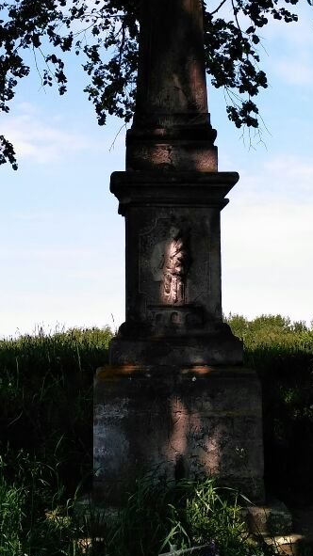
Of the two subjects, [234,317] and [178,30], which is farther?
[234,317]

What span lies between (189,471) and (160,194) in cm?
209

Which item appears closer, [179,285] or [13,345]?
[179,285]

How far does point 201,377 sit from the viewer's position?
22.1 feet

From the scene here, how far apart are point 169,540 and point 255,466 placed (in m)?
1.71

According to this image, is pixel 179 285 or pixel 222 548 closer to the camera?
pixel 222 548

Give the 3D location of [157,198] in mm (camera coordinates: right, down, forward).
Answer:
(12, -614, 6893)

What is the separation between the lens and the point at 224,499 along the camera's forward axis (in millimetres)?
6654

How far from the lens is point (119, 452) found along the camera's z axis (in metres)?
6.71

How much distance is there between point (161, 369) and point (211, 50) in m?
6.94

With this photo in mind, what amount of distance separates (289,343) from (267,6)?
511cm

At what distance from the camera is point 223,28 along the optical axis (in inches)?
485

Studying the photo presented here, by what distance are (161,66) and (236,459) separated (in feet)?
10.2

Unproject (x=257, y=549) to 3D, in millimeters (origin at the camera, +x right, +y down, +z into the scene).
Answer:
(582, 1571, 5361)

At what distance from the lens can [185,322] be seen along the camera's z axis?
6.95 m

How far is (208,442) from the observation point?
676 cm

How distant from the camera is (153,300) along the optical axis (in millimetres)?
6957

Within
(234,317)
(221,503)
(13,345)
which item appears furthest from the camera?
(234,317)

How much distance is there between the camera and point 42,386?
29.8 ft

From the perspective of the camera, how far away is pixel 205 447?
266 inches

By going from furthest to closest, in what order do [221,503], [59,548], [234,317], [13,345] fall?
[234,317] → [13,345] → [221,503] → [59,548]

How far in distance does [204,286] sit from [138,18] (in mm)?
6595

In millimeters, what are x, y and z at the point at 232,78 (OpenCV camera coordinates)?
(1104, -2892, 12784)
